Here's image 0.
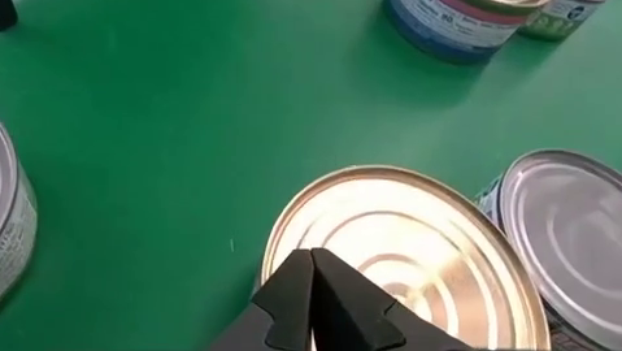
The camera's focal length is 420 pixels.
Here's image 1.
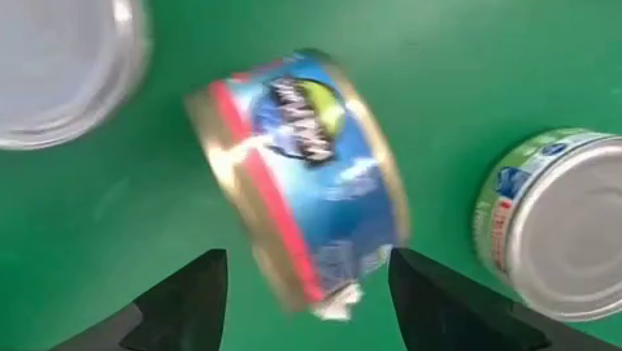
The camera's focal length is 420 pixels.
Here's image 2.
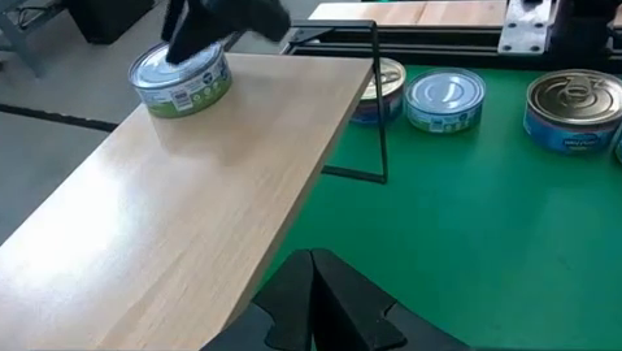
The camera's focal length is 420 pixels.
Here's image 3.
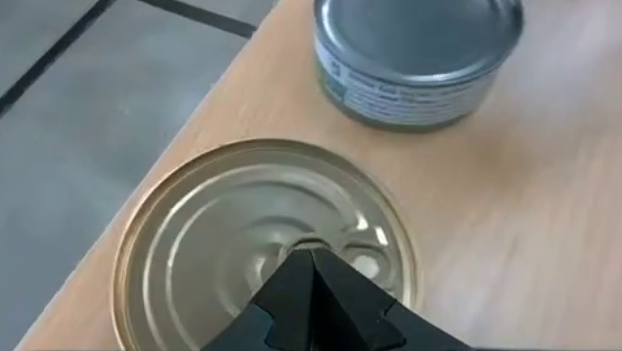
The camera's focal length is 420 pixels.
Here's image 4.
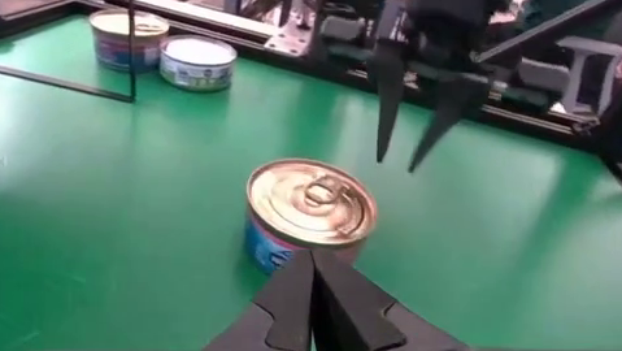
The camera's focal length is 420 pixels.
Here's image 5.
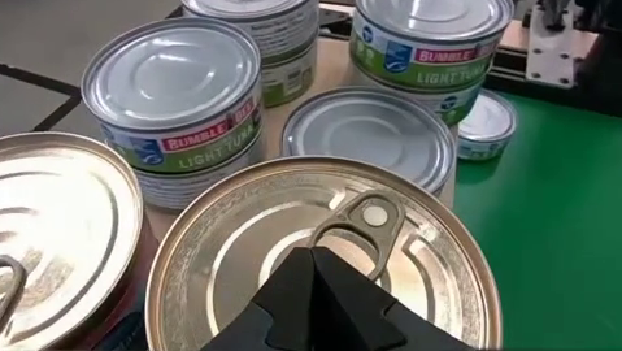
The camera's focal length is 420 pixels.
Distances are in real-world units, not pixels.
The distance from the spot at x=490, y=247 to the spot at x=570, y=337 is 3.1 inches.
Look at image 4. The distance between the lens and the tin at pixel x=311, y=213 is 10.0 inches.
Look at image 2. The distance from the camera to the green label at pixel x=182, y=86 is 13.6 inches.
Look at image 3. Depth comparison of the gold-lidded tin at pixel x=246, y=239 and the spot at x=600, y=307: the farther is the spot at x=600, y=307.
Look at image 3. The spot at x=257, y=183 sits 5.0 inches from the camera.
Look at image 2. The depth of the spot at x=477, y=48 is 22.4 inches.
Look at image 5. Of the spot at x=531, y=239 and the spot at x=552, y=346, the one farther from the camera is the spot at x=531, y=239.
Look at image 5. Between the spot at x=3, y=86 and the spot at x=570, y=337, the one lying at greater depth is the spot at x=3, y=86.
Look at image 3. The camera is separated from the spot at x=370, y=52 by 6.7 inches.
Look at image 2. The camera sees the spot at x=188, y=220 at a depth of 10.4 inches.
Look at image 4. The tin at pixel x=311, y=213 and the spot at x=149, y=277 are 4.1 inches apart.
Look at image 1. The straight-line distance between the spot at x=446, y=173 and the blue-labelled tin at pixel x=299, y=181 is 4.9 inches.
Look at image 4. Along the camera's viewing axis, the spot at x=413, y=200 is 14.7 inches out.
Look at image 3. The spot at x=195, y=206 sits 4.7 inches from the camera.
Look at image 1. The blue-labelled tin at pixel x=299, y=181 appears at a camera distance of 3.9 inches.
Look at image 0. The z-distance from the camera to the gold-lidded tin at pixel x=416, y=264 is 5.3 inches.
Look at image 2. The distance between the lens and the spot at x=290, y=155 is 11.5 inches.
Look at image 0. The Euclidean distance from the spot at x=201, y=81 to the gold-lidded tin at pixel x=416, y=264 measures 4.9 inches.
